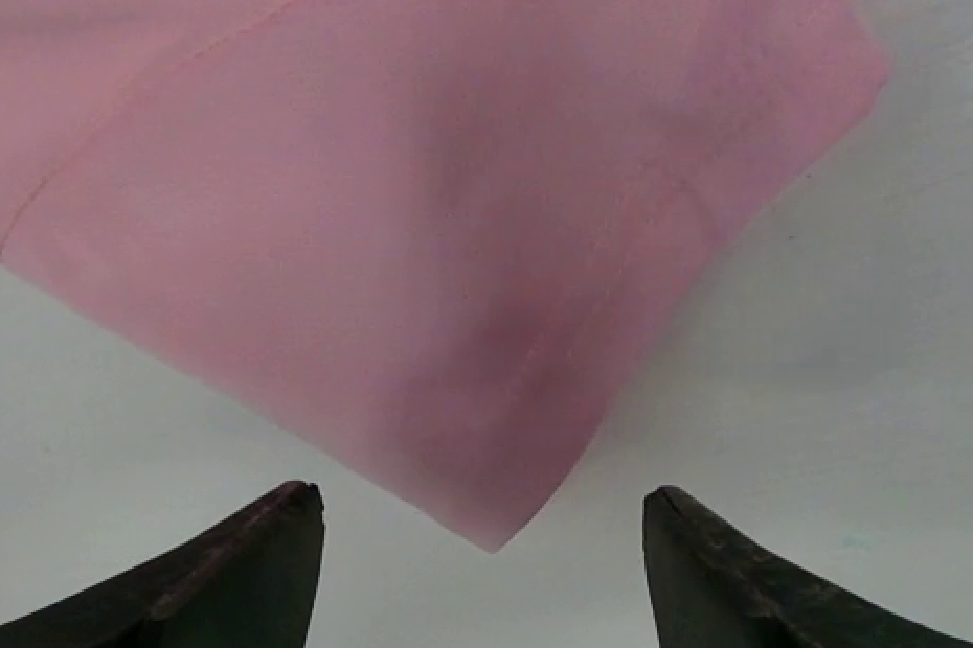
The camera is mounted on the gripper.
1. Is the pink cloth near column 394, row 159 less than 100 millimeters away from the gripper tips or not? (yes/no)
yes
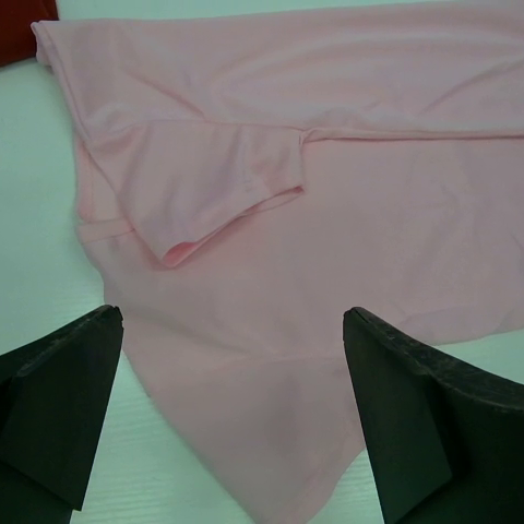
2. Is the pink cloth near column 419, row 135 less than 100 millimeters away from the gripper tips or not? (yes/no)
no
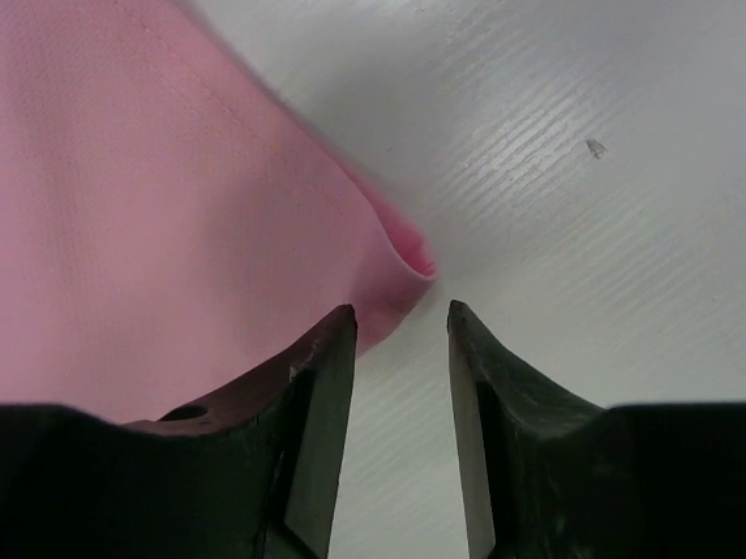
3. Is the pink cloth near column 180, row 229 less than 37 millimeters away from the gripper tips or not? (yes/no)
no
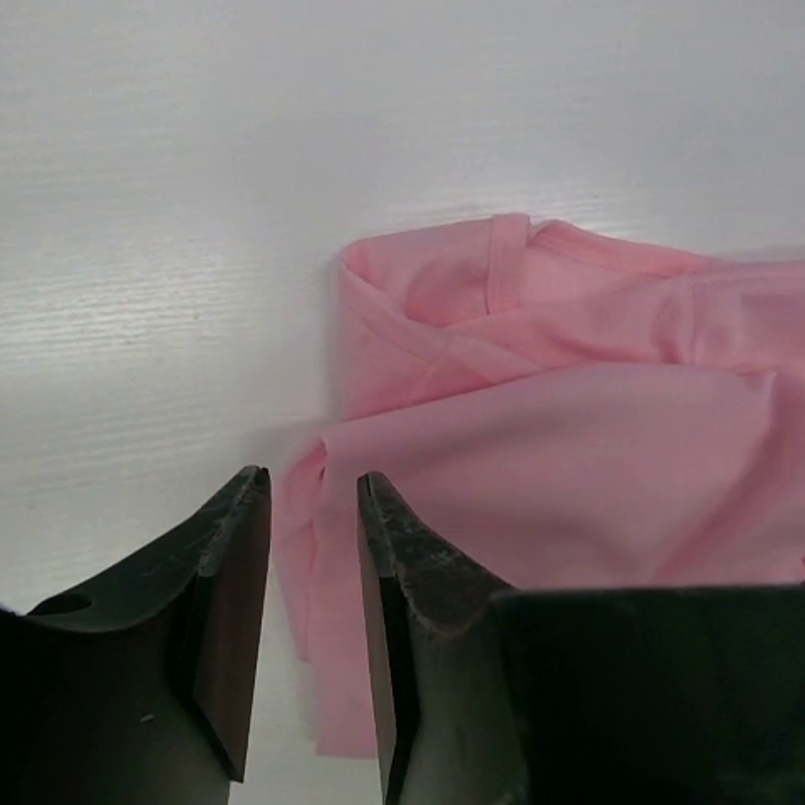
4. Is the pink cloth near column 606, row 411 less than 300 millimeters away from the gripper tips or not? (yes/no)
yes
